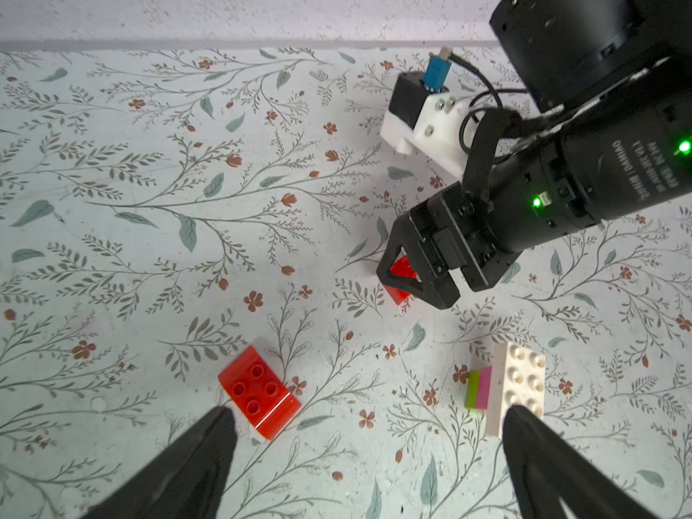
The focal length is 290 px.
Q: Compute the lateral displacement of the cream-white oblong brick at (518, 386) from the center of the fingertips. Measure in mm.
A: Estimate: 104 mm right.
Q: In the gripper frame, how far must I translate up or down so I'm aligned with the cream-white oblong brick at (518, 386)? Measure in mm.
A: It's 86 mm down in the gripper's frame.
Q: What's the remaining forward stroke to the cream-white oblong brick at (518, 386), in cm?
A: About 8.8 cm.
